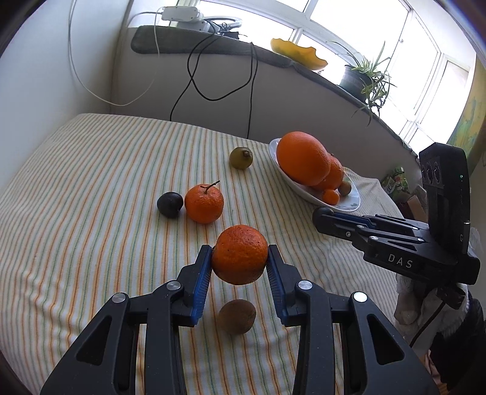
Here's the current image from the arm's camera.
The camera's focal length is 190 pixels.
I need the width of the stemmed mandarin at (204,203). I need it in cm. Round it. 4 cm.
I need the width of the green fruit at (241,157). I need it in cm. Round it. 3 cm.
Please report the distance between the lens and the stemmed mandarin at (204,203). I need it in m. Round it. 0.16 m.
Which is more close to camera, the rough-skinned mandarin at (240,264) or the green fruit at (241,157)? The rough-skinned mandarin.
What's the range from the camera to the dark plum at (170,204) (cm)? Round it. 16 cm.
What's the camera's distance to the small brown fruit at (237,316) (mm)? 104 mm.
